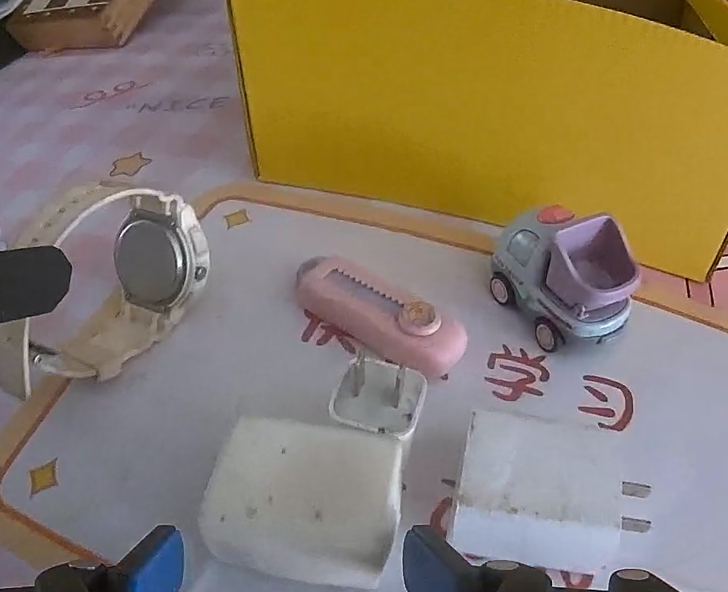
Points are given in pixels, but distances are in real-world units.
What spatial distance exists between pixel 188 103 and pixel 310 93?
16.0 cm

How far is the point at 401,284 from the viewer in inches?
9.99

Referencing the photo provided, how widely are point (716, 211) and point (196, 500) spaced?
245 mm

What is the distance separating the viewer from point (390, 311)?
0.728ft

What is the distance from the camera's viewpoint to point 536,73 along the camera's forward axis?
222 mm

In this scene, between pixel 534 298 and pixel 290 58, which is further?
pixel 290 58

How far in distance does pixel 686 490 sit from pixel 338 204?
0.202 m

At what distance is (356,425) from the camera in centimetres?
17.3

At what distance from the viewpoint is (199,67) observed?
43.3 centimetres

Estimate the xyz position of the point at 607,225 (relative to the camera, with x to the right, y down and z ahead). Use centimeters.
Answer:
(9.5, -3.0, 21.9)

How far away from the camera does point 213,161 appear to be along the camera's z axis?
0.327 metres

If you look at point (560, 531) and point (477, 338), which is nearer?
point (560, 531)

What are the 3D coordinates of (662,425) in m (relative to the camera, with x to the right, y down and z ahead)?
(0.115, 0.044, 0.204)

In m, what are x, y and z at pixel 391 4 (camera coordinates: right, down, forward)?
(0.014, -0.118, 0.220)

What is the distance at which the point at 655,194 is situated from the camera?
0.239 metres

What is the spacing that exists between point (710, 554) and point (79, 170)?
1.229 ft

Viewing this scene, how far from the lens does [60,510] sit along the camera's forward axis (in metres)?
0.176

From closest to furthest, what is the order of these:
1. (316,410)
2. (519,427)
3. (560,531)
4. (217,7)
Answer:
(560,531) < (519,427) < (316,410) < (217,7)

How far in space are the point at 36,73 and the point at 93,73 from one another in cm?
7.6

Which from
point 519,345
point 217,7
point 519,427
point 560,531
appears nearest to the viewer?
point 560,531

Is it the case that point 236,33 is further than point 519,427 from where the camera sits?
Yes

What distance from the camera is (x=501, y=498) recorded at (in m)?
0.156

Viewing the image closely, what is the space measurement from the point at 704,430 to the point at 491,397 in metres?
0.089
